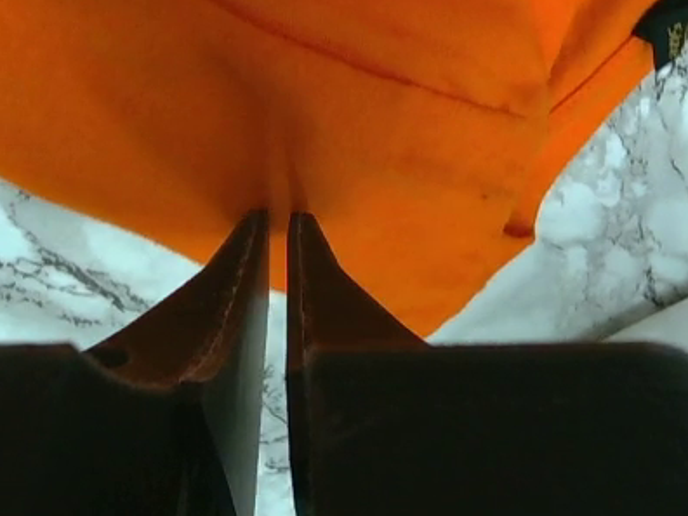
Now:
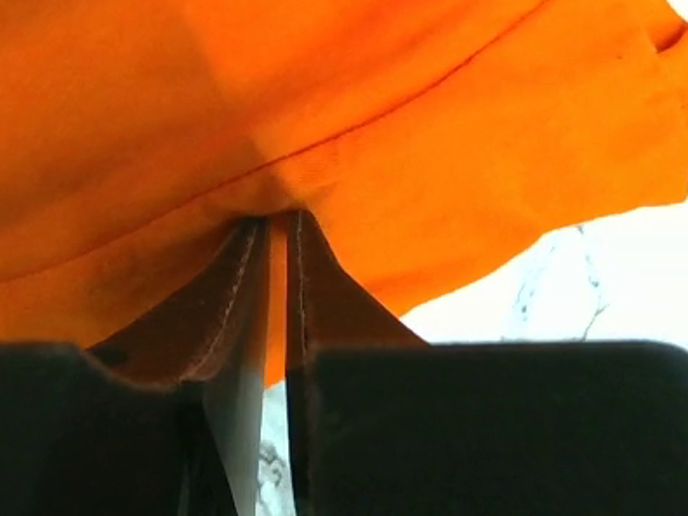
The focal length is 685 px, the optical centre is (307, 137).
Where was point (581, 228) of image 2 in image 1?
out of view
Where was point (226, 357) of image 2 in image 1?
on the gripper
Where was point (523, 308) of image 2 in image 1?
out of view
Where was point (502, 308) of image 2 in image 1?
out of view
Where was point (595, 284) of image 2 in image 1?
out of view
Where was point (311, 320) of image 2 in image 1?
on the gripper
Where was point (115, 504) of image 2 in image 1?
on the gripper
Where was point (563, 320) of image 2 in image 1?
out of view
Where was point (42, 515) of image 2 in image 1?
on the gripper
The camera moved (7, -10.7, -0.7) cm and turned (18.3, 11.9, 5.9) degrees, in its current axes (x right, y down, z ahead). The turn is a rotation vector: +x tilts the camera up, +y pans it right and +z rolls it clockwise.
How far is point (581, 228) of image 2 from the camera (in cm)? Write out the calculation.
Same point in image 1: out of view, so can't triangulate
Estimated depth ≈ 21.1 cm
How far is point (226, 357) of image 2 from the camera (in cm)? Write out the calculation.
Same point in image 1: it moves with the camera, so can't triangulate
Estimated depth ≈ 8.0 cm
